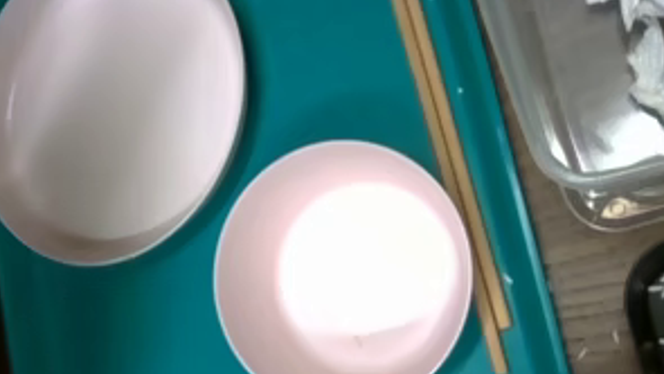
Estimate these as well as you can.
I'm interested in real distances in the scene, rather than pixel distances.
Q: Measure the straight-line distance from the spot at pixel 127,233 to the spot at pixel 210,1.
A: distance from the spot at pixel 127,233 to the spot at pixel 210,1 is roughly 13.7 centimetres
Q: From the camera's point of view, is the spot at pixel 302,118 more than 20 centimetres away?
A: Yep.
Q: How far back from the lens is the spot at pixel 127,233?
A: Looking through the camera, the spot at pixel 127,233 is about 41.7 centimetres away.
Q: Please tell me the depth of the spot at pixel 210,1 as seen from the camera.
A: The camera sees the spot at pixel 210,1 at a depth of 41.4 centimetres.
